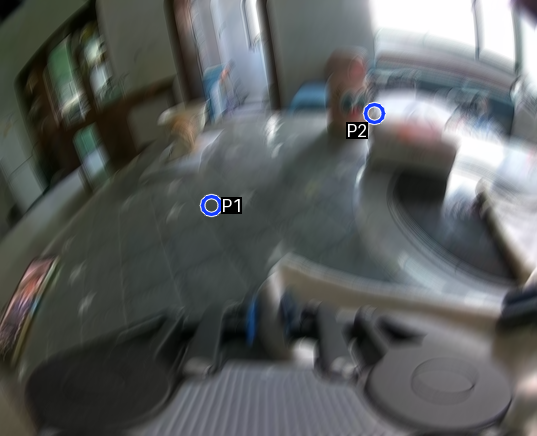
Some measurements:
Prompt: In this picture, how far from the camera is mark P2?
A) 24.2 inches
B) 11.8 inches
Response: B

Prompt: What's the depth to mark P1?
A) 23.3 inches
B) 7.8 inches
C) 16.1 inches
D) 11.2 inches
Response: D

